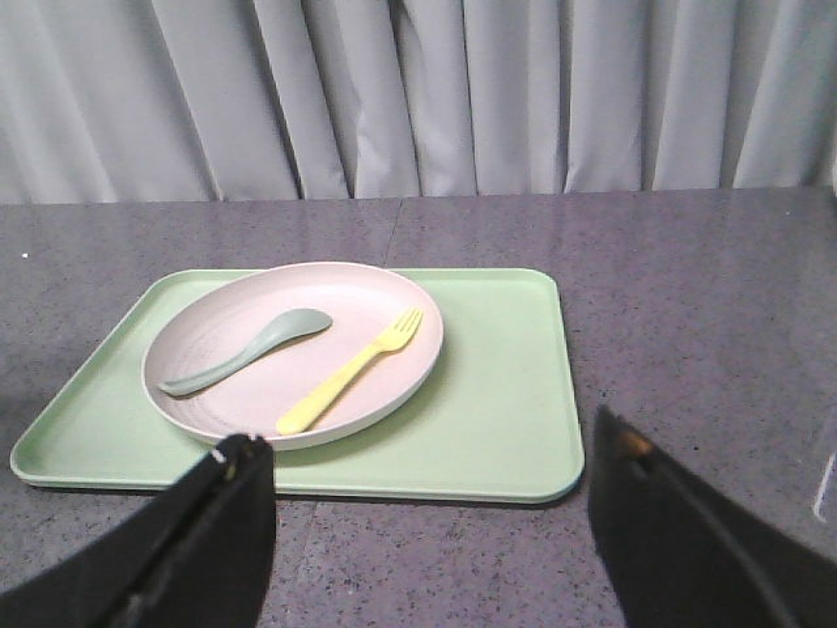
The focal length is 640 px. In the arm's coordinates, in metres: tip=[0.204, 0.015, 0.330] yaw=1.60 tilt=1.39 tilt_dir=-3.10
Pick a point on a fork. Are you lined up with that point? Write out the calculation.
Fork: pixel (394, 339)
Going straight down, the gripper lands: below the picture
Offset right in the picture ≈ -0.041 m
Offset up in the picture ≈ 0.343 m
Picture right, in the arm's axes = (cos(yaw), sin(yaw)) = (cos(1.60), sin(1.60)) = (-0.029, 1.000)
Picture up, in the arm's axes = (-sin(yaw), cos(yaw)) = (-1.000, -0.029)
Move = offset right × picture right + offset up × picture up = -0.041 × (-0.029, 1.000) + 0.343 × (-1.000, -0.029) = (-0.342, -0.051) m
Goal = tip + move = (0.204, 0.015) + (-0.342, -0.051) = (-0.138, -0.036) m
Distance to move = √((-0.342)² + (-0.051)²) = 0.346 m
Lined up (within 0.02 m)? 0.346 ≥ 0.02, so no
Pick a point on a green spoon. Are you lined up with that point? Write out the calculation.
Green spoon: pixel (294, 323)
Going straight down, the gripper lands: below the picture
Offset right in the picture ≈ -0.122 m
Offset up in the picture ≈ 0.360 m
Picture right, in the arm's axes = (cos(yaw), sin(yaw)) = (cos(1.60), sin(1.60)) = (-0.029, 1.000)
Picture up, in the arm's axes = (-sin(yaw), cos(yaw)) = (-1.000, -0.029)
Move = offset right × picture right + offset up × picture up = -0.122 × (-0.029, 1.000) + 0.360 × (-1.000, -0.029) = (-0.356, -0.132) m
Goal = tip + move = (0.204, 0.015) + (-0.356, -0.132) = (-0.152, -0.117) m
Distance to move = √((-0.356)² + (-0.132)²) = 0.380 m
Lined up (within 0.02 m)? 0.380 ≥ 0.02, so no
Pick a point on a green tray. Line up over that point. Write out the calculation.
Green tray: pixel (489, 432)
Going straight down, the gripper lands: below the picture
Offset right in the picture ≈ 0.025 m
Offset up in the picture ≈ 0.242 m
Picture right, in the arm's axes = (cos(yaw), sin(yaw)) = (cos(1.60), sin(1.60)) = (-0.029, 1.000)
Picture up, in the arm's axes = (-sin(yaw), cos(yaw)) = (-1.000, -0.029)
Move = offset right × picture right + offset up × picture up = 0.025 × (-0.029, 1.000) + 0.242 × (-1.000, -0.029) = (-0.243, 0.018) m
Goal = tip + move = (0.204, 0.015) + (-0.243, 0.018) = (-0.039, 0.033) m
Distance to move = √((-0.243)² + 0.018²) = 0.244 m
Lined up before moving (within 0.02 m)? 0.244 ≥ 0.02, so no
